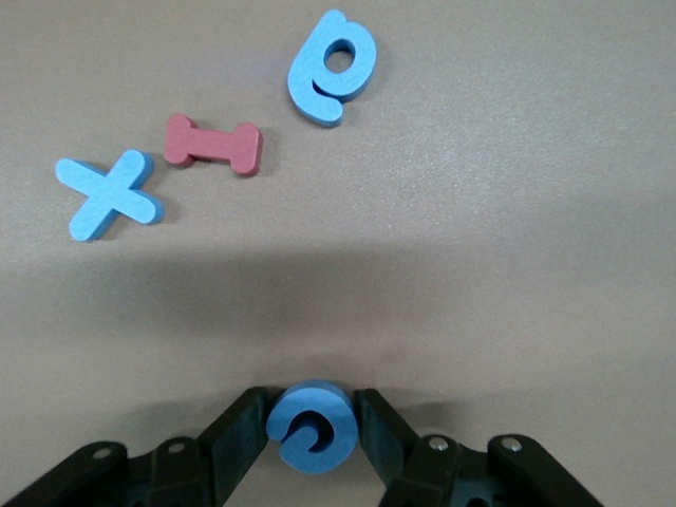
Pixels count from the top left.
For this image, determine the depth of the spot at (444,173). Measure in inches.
Approximately 5.6 in.

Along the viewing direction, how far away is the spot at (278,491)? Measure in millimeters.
Close to 154 mm.

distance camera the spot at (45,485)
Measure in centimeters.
The depth is 9.7 cm.

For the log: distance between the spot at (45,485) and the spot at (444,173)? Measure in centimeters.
~14.3 cm

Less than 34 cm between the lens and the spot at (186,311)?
yes

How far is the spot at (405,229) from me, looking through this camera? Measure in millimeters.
Estimated at 145 mm.

